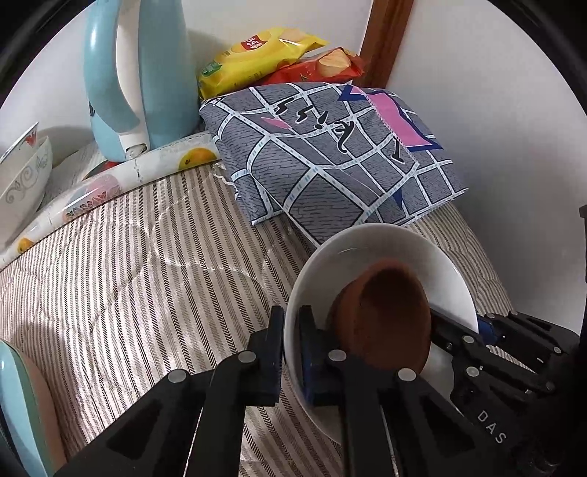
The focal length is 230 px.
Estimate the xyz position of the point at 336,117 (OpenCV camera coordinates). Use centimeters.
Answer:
(4.6, -13.7, 19.2)

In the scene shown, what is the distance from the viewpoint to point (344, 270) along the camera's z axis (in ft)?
0.417

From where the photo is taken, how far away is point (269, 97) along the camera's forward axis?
0.566 ft

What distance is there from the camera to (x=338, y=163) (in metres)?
0.174

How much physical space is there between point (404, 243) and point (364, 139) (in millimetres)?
134

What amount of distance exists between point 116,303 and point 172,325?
0.054 meters

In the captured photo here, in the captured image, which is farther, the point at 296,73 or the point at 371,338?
the point at 296,73

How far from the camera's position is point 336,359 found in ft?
0.246

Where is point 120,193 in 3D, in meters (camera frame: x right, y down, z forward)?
(-0.169, -0.062, 0.173)

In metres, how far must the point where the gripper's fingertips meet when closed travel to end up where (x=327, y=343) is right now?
0.048

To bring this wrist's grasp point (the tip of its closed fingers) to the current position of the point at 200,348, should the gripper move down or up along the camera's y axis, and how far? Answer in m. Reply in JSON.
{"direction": "down", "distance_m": 0.027}

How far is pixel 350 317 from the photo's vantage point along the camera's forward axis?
9.1 centimetres

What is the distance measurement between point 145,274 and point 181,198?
7.9 centimetres

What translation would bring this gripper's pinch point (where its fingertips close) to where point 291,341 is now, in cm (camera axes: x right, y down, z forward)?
(0.1, 0.2, -4.1)

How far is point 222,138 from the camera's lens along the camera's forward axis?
0.520 ft

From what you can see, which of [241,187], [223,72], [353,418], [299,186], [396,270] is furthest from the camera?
[223,72]

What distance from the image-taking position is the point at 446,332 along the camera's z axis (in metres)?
0.105

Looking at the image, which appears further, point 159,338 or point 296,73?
point 296,73

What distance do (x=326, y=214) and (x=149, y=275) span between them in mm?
137

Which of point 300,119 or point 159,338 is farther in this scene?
point 300,119

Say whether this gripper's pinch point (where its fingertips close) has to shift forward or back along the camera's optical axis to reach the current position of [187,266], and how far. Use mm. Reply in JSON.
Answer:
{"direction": "forward", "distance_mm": 27}

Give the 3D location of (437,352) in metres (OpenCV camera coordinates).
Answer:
(0.099, 0.065, 0.117)

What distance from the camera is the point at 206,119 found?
163 mm

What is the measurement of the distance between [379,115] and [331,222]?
0.545 feet

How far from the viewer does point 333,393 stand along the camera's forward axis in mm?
64

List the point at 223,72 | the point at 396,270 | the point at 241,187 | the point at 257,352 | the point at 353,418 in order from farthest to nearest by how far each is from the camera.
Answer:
the point at 223,72 > the point at 241,187 > the point at 396,270 > the point at 257,352 > the point at 353,418

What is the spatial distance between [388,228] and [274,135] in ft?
0.329
